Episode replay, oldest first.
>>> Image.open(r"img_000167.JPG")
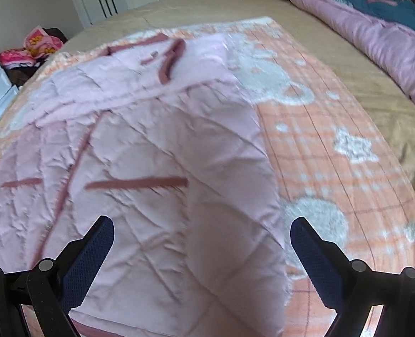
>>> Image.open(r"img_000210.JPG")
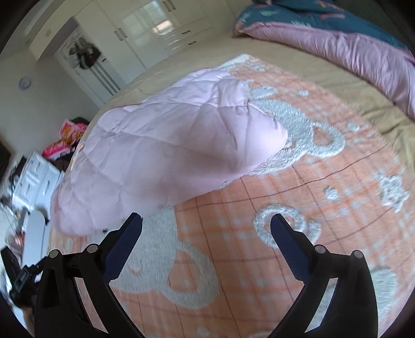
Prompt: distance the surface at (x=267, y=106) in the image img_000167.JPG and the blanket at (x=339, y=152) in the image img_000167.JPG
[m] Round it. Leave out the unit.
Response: 0.13

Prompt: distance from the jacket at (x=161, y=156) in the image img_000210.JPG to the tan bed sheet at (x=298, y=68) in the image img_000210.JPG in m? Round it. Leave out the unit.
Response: 0.44

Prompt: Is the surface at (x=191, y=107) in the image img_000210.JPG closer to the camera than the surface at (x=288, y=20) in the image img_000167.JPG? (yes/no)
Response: Yes.

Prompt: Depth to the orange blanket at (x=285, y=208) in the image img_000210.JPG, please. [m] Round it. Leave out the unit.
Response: 0.17

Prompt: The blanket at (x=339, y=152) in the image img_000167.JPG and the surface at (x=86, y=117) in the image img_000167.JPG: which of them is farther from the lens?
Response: surface at (x=86, y=117) in the image img_000167.JPG

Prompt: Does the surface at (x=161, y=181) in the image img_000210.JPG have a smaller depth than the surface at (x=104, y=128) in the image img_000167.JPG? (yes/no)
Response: Yes.

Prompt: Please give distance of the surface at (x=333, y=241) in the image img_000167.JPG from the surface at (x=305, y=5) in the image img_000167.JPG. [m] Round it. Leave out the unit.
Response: 0.92

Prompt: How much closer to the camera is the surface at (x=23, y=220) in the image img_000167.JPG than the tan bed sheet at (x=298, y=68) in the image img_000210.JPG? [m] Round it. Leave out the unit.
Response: 0.09

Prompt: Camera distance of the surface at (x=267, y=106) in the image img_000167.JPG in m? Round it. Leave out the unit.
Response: 0.33

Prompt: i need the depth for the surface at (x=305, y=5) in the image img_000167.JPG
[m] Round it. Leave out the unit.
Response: 0.65

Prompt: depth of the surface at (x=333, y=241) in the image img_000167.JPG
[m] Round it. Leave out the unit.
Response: 0.18

